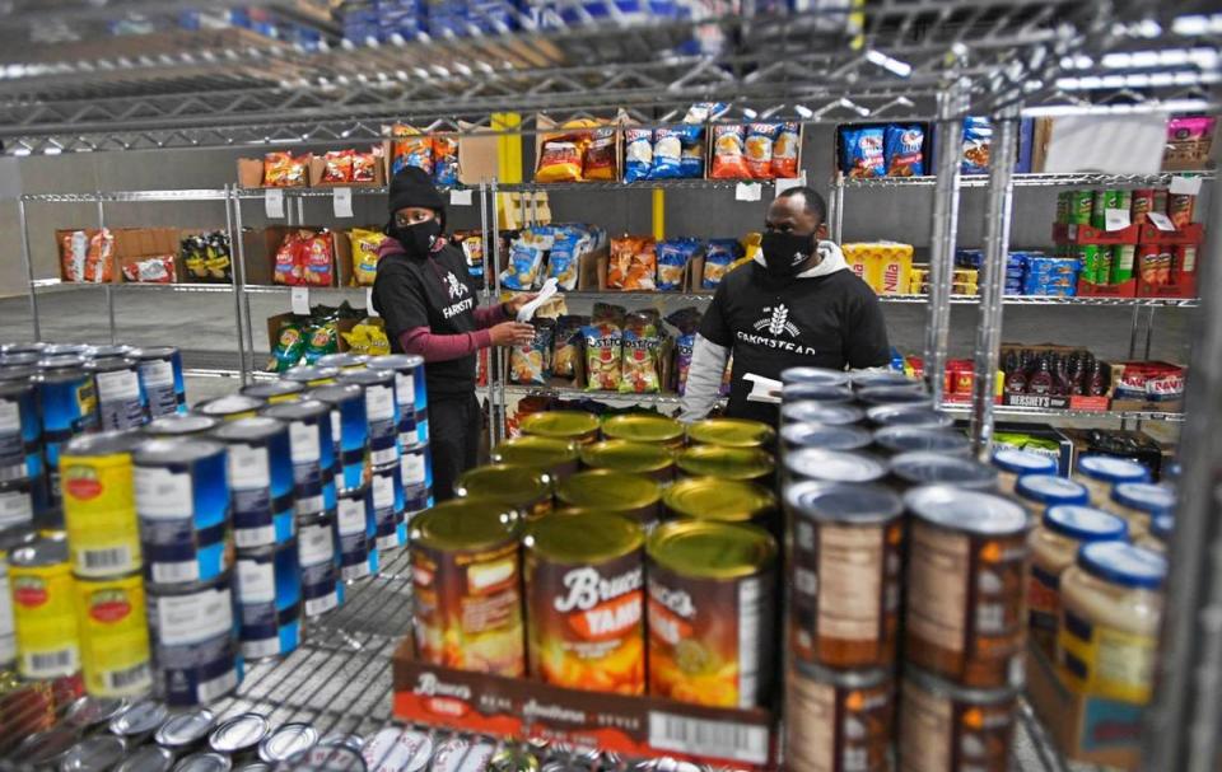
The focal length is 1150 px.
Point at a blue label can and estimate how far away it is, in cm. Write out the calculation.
Position in the image: (182, 510)
Edge pixels: (177, 440), (190, 581)
Size in the image = √((190 − 177)² + (581 − 440)²) = 142 px
Actual size ≈ 10.8 cm
Depth = focal length × actual size / size in the image = 1150 × 10.8 / 142 = 87.5 cm
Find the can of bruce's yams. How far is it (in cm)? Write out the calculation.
Position in the image: (710, 613)
Edge pixels: (708, 522), (714, 705)
Size in the image = √((714 − 708)² + (705 − 522)²) = 183 px
Actual size ≈ 13.4 cm
Depth = focal length × actual size / size in the image = 1150 × 13.4 / 183 = 84.2 cm
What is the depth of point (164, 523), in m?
0.88
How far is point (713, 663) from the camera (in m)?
0.84
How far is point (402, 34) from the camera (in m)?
0.99
